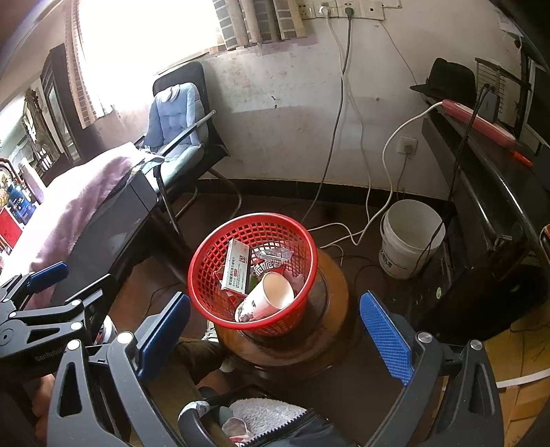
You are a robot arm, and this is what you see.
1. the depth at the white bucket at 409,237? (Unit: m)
0.795
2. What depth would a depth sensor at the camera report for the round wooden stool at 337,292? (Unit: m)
0.443
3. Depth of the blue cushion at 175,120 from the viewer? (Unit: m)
0.868
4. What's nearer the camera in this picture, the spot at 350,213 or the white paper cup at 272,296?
white paper cup at 272,296
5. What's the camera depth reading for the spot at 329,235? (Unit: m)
1.043
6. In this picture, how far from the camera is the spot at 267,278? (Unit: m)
0.308
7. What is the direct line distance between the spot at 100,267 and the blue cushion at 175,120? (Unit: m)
0.915
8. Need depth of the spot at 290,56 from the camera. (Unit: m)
0.631
